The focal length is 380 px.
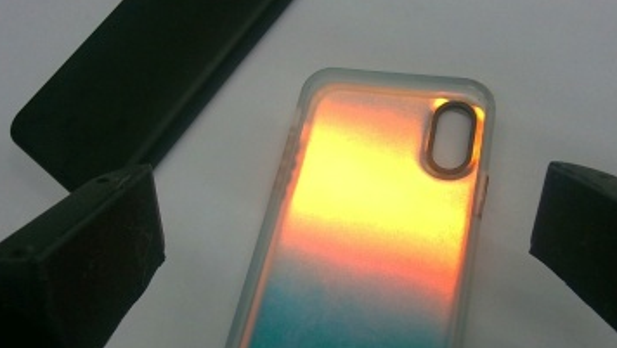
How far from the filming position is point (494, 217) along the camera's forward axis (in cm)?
12.8

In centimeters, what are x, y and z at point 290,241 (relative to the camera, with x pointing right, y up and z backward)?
(-0.7, -2.6, -14.2)

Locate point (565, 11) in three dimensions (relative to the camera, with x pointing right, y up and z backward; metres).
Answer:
(0.105, 0.066, -0.151)

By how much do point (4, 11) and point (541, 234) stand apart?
0.299 metres

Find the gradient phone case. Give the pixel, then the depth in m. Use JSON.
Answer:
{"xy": [370, 243], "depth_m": 0.135}

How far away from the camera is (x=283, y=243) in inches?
5.60

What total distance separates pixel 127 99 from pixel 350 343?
0.139 meters

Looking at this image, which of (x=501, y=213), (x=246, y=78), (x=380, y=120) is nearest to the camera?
(x=501, y=213)

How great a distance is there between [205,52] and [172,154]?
48mm

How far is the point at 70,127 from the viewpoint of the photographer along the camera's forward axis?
17.3 cm

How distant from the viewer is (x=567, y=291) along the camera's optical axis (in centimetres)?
11.5

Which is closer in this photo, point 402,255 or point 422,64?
point 402,255

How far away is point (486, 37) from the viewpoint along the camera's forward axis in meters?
0.155

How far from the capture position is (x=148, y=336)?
0.141m

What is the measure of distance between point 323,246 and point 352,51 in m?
0.087

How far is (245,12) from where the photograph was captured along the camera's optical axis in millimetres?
175

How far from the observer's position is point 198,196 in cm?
15.7
